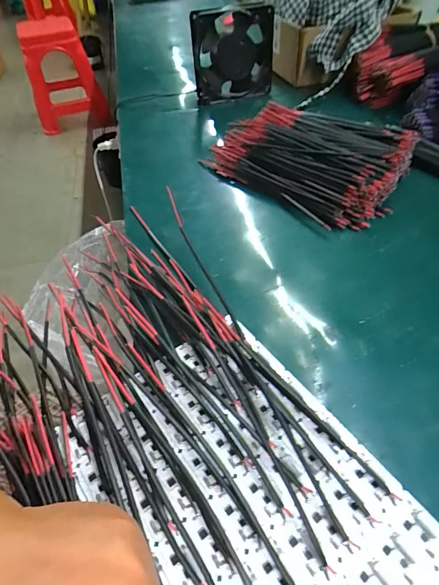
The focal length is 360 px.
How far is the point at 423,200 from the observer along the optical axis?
405 millimetres

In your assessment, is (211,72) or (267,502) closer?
(267,502)

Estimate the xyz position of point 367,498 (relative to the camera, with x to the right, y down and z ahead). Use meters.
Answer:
(0.092, 0.129, 0.223)

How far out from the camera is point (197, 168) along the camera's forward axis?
1.513 feet

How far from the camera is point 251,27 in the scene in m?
0.522

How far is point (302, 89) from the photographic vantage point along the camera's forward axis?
612 millimetres

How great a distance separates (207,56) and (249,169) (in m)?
0.239

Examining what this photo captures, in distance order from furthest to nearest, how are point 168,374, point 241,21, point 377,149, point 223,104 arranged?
point 223,104 > point 241,21 > point 377,149 > point 168,374

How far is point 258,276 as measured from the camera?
34.6 centimetres

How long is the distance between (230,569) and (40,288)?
413mm

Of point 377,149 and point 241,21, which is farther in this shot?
point 241,21

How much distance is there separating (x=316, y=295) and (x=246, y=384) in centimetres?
11.0

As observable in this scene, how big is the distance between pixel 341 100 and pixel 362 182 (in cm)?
24.9

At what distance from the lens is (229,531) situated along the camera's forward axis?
215 mm

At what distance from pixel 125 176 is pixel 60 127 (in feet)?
5.782

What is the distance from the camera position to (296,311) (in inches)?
12.54

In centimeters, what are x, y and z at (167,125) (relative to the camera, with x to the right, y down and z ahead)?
(-7.7, -24.8, 53.0)

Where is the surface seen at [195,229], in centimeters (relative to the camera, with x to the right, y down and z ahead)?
(-2.7, -7.1, 39.9)

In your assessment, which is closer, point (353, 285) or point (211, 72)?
point (353, 285)

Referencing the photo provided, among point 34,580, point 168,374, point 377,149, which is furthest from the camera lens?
point 377,149

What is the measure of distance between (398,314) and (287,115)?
30.1 cm

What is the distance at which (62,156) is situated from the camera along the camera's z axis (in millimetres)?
1860

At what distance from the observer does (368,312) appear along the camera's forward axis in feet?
1.022
